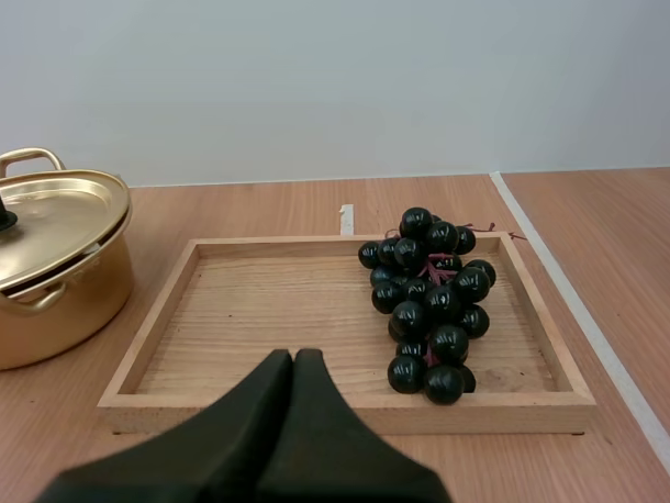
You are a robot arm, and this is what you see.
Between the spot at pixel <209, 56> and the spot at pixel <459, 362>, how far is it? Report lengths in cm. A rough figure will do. about 36 cm
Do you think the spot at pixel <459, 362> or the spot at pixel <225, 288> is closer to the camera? the spot at pixel <459, 362>
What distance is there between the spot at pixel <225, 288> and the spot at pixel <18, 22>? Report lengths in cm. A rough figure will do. about 33 cm
